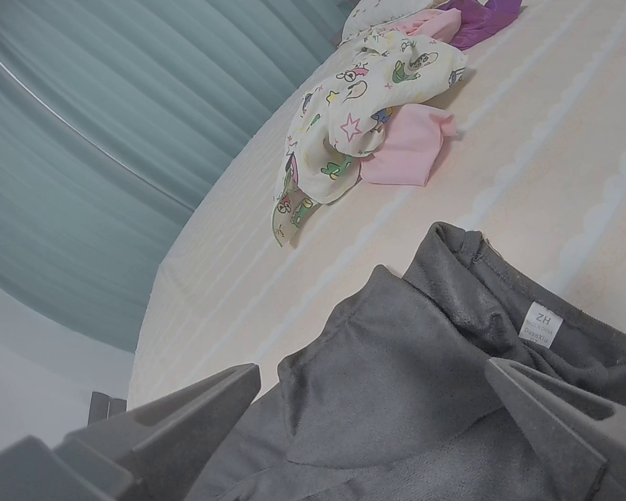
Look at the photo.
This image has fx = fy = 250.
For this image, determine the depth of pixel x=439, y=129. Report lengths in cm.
approximately 18.9 cm
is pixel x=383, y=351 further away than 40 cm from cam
no
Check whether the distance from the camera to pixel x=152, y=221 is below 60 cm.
no
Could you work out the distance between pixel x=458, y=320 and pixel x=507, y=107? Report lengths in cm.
approximately 21.5 cm
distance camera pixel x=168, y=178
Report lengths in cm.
approximately 143.0 cm
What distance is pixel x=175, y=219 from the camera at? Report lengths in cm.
approximately 158.5 cm
